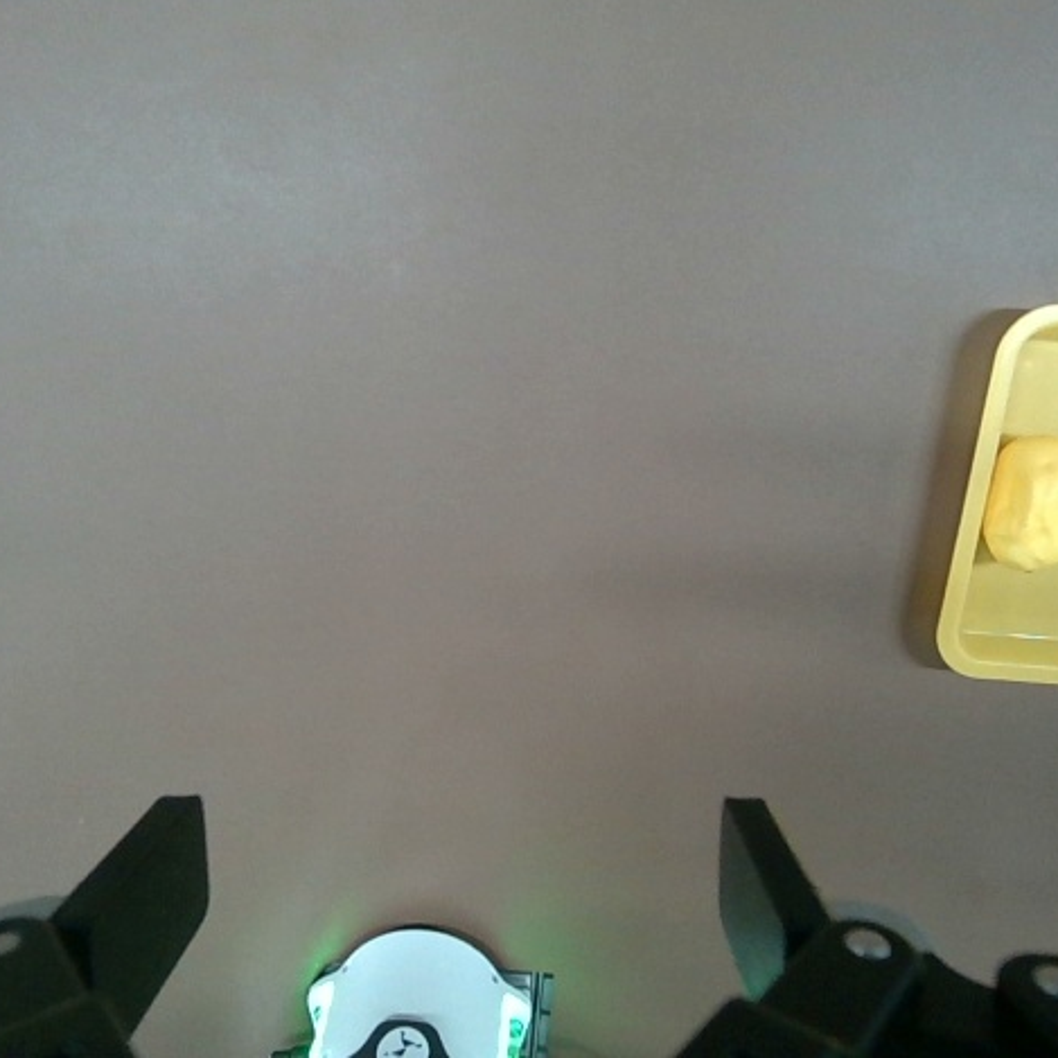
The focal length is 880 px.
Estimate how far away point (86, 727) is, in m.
0.676
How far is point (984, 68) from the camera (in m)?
0.541
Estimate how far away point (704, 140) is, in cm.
55.8
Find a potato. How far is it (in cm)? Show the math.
Position in the image: (1038, 501)
Endpoints: (1024, 568), (1054, 439)
Span in the image = √((1054 - 1024)² + (568 - 439)²) = 132 px
True span ≈ 8.7 cm
Distance from the camera = focal length × true span / span in the image = 880 × 8.7 / 132 = 58.0 cm
